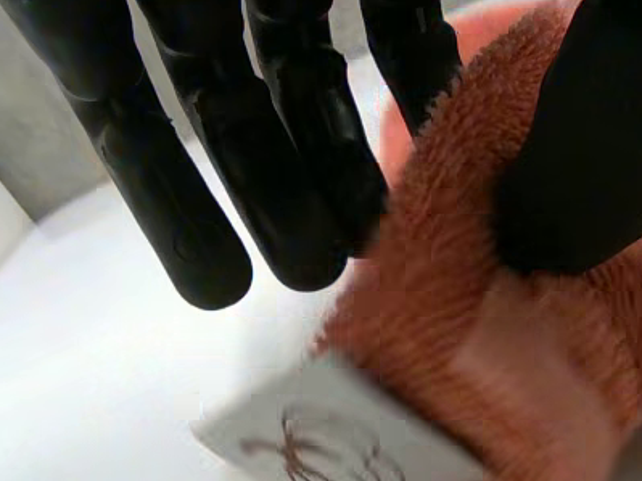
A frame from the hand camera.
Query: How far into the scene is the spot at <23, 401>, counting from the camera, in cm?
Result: 28.2 cm.
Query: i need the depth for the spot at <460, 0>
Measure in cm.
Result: 61.3 cm.
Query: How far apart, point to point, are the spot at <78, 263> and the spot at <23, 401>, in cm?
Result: 17.2 cm.
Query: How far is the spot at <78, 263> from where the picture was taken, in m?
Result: 0.441 m.
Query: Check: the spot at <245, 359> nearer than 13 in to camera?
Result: Yes.
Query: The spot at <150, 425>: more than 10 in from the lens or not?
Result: No.
